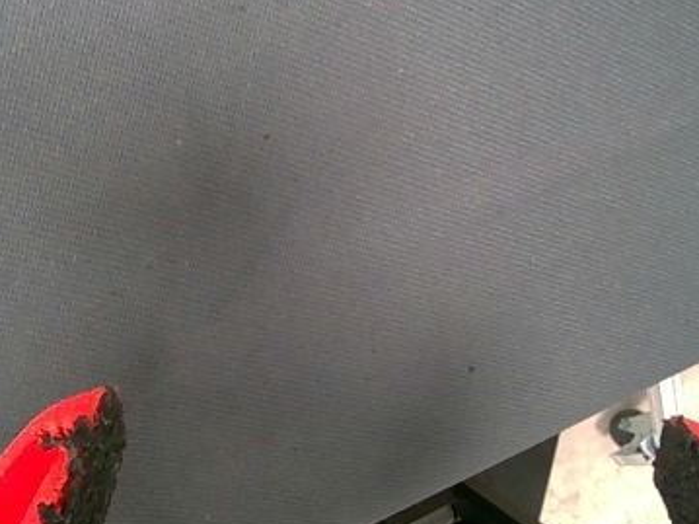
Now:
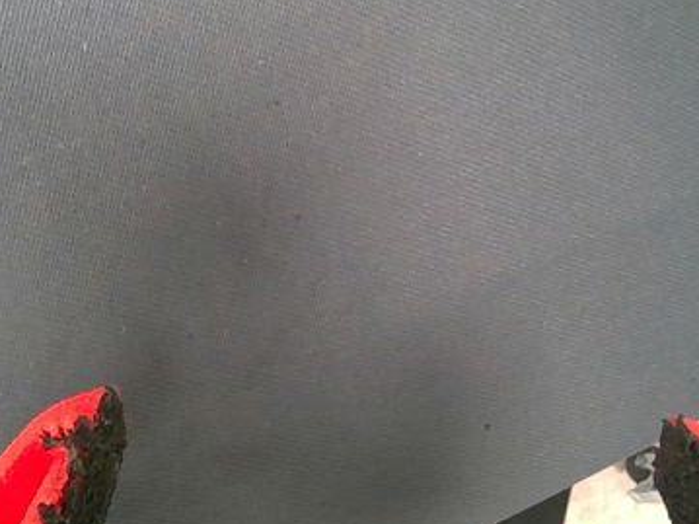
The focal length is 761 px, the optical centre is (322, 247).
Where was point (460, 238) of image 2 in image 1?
[443, 164]
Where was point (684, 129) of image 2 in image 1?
[684, 51]
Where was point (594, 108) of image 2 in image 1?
[589, 24]
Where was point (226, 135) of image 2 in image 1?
[186, 43]
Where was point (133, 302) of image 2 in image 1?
[85, 228]
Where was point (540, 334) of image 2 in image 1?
[528, 270]
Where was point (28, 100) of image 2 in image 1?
out of view
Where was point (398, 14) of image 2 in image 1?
out of view
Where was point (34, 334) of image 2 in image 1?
out of view
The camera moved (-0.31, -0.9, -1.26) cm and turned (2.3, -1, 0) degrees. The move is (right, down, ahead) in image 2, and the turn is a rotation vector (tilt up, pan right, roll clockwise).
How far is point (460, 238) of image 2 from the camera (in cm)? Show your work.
Match in image 1: (443, 164)
Lens distortion: small
Corrected for the turn = (443, 164) rotated by (-2.3, 1, 0) degrees = (456, 195)
Parallax in y = 195 − 238 = -43 px
Pixels from centre = 195 − 247 = -52 px
Depth = (focal length × move down − pixels from centre × move ahead) / parallax = (761 × (-0.9) − (-52) × (-1.26)) / (-43) = (-684.9 − 65.52) / (-43) = -750.42 / (-43) = 17.5 cm
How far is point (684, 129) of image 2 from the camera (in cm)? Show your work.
Match in image 1: (684, 51)
Lens distortion: small
Corrected for the turn = (684, 51) rotated by (-2.3, 1, 0) degrees = (697, 82)
Parallax in y = 82 − 129 = -47 px
Pixels from centre = 82 − 247 = -165 px
Depth = (focal length × move down − pixels from centre × move ahead) / parallax = (761 × (-0.9) − (-165) × (-1.26)) / (-47) = (-684.9 − 207.9) / (-47) = -892.8 / (-47) = 19.0 cm
